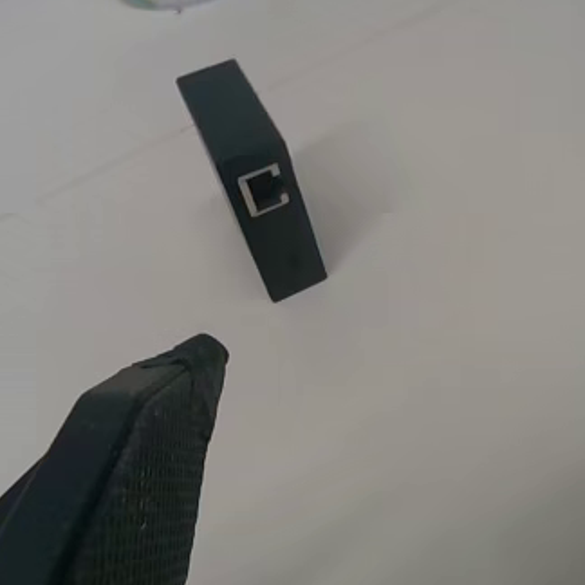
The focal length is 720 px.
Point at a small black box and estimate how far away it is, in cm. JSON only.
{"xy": [241, 136], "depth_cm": 18.5}
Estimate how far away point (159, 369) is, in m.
0.087
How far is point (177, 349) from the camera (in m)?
0.101
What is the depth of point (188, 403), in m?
0.088
